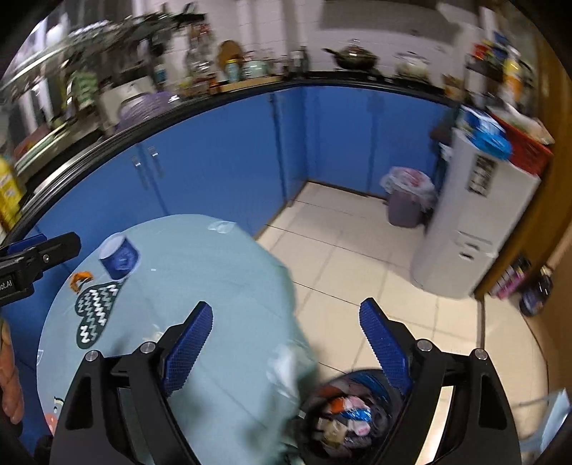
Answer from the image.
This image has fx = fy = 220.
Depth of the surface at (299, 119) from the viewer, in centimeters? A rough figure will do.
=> Approx. 121 cm
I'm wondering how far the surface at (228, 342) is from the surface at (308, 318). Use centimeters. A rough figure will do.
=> Approx. 69 cm
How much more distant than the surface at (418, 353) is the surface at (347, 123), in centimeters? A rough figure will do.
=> Approx. 110 cm
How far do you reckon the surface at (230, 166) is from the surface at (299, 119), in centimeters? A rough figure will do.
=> Approx. 65 cm
